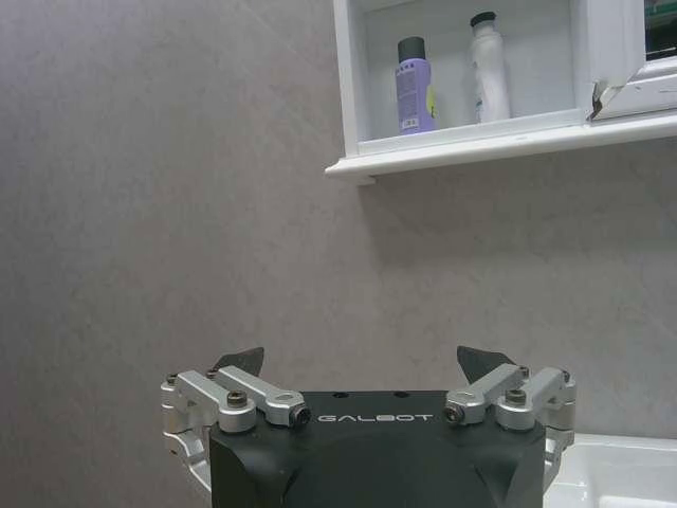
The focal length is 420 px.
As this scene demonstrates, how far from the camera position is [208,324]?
2.364 feet

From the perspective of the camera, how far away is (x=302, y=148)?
2.095 ft

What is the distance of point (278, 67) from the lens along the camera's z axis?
638 mm

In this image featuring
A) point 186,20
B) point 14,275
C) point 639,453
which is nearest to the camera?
point 639,453

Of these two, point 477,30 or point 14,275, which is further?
point 14,275

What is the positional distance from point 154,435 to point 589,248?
79.5 cm

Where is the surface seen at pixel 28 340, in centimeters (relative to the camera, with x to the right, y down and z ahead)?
(-67.2, 16.9, 87.6)

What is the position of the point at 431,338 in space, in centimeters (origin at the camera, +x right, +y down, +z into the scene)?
(12.8, 11.2, 60.2)

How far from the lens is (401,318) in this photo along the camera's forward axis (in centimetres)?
61.3

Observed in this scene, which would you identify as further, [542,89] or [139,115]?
[139,115]

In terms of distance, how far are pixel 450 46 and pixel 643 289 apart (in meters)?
0.398

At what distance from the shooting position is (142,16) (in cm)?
70.9

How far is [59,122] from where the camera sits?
2.602 ft

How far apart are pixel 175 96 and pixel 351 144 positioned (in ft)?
1.242

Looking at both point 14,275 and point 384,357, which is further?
point 14,275

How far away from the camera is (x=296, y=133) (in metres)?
0.639

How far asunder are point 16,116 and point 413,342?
0.898m

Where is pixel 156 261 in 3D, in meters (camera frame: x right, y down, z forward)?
(-0.336, 0.002, 0.745)

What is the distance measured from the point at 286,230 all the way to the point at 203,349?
0.267m

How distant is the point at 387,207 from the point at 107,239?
540mm

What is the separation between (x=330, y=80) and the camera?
2.017ft

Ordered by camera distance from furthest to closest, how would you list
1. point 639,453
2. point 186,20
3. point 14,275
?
1. point 14,275
2. point 186,20
3. point 639,453

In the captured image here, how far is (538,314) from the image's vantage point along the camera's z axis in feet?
1.809
